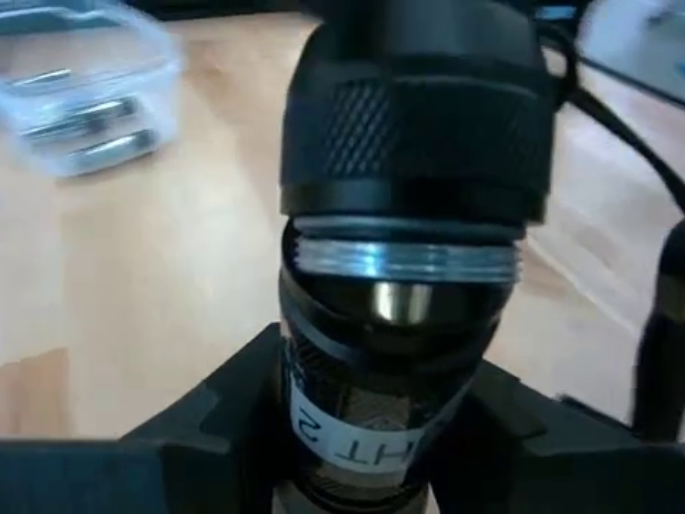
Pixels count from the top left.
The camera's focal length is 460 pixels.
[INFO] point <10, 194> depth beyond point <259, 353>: 112 mm.
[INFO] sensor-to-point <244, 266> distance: 177 mm.
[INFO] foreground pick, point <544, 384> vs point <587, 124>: Point <544, 384>.
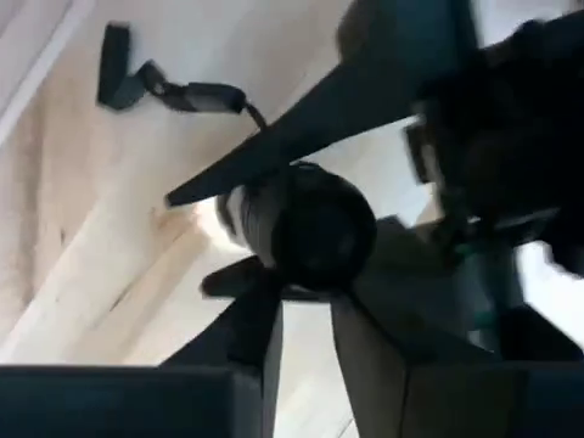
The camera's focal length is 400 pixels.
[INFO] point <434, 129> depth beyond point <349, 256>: 34 mm.
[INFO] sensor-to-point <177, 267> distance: 204 mm.
